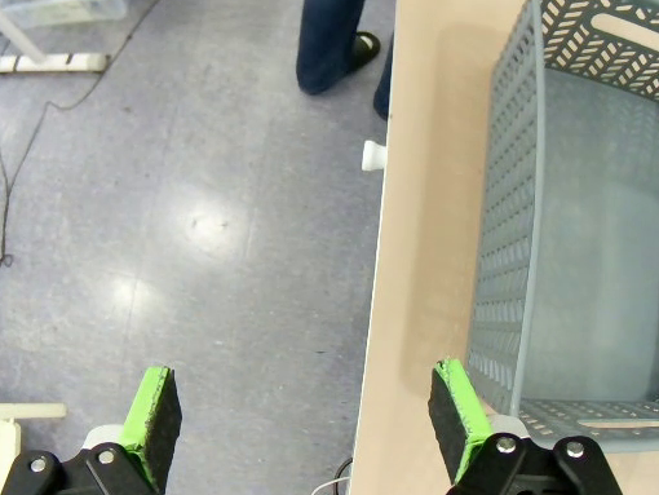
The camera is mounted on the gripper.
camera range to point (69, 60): 124.2 centimeters
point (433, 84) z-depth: 37.0 centimeters
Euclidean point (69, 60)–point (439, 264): 141.0 centimeters
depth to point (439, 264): 35.0 centimeters
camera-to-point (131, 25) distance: 128.2 centimeters
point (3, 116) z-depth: 125.6 centimeters
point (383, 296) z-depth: 34.7 centimeters
